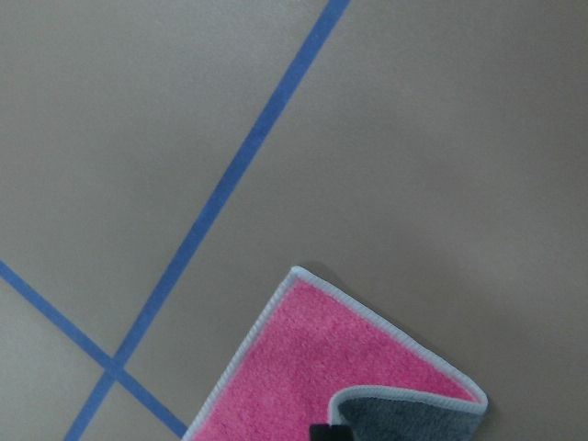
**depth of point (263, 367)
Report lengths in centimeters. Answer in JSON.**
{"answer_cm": 25.2}

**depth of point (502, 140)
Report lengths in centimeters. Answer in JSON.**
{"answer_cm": 20.9}

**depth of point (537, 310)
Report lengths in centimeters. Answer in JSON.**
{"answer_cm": 21.1}

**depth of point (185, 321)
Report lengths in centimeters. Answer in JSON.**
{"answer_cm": 26.5}

